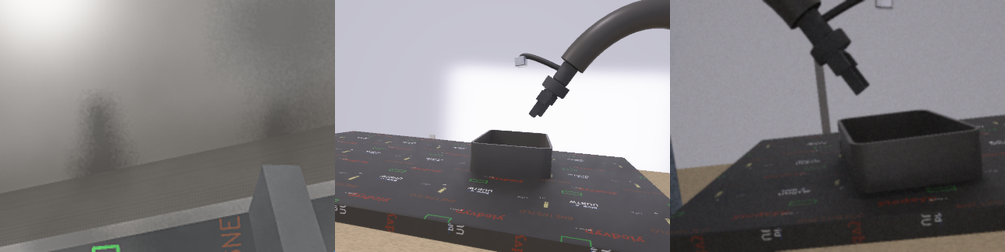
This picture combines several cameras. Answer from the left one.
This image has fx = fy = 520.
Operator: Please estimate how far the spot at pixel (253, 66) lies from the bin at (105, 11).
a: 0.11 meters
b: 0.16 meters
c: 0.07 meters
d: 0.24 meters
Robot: c
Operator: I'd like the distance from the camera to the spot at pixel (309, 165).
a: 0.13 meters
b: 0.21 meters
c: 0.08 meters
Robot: b
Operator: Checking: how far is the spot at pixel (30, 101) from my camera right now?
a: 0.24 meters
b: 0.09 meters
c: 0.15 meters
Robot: a
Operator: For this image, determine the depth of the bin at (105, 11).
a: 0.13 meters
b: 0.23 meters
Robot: b
